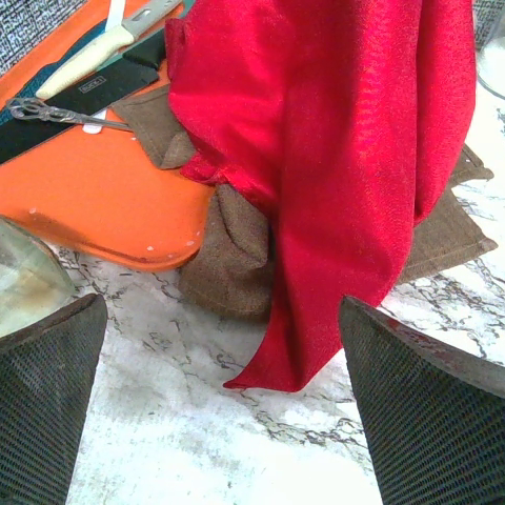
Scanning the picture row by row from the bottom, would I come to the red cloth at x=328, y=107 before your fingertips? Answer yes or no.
No.
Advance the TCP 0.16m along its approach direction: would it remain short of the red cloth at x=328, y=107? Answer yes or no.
No.
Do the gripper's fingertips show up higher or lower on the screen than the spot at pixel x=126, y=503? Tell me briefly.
The gripper's fingertips are higher in the picture.
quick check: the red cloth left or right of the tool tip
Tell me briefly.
Hmm, right.
